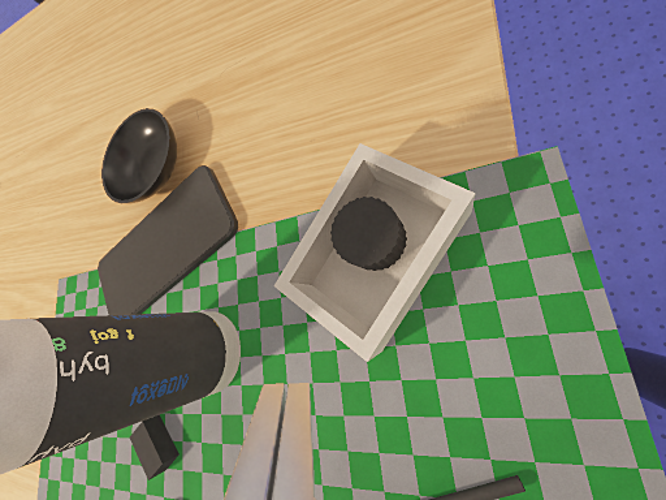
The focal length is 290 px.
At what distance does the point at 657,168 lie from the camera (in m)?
0.66

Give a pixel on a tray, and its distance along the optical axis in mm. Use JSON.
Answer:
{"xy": [375, 287], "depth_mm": 178}

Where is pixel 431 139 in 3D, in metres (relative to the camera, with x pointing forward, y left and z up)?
(0.184, -0.063, 0.070)

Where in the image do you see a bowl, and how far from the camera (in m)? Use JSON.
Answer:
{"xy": [139, 158], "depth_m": 0.292}

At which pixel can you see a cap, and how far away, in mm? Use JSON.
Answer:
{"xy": [368, 233], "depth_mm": 157}

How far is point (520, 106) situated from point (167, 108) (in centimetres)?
87.9

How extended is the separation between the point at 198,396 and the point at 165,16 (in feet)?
1.30

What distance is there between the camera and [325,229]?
0.17 m

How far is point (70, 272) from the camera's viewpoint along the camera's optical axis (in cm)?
31.3

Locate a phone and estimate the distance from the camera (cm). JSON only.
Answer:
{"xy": [167, 244], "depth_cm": 24.9}

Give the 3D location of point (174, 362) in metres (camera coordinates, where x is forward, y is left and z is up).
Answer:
(0.162, 0.089, -0.063)

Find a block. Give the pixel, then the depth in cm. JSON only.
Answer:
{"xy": [154, 447], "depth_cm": 21.0}

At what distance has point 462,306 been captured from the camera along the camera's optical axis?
6.32 inches

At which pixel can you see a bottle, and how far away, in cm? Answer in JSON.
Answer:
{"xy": [103, 375], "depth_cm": 12.9}

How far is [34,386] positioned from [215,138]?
215 mm

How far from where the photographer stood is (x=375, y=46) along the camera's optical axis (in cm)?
21.2

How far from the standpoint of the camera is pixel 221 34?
28.2 centimetres

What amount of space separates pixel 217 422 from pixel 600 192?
907mm

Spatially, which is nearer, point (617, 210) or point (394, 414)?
point (394, 414)

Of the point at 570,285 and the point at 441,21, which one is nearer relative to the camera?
the point at 570,285

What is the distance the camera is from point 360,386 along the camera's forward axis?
0.573 ft

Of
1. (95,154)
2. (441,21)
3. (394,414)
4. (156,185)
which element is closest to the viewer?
(394,414)

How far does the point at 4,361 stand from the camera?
10.5cm
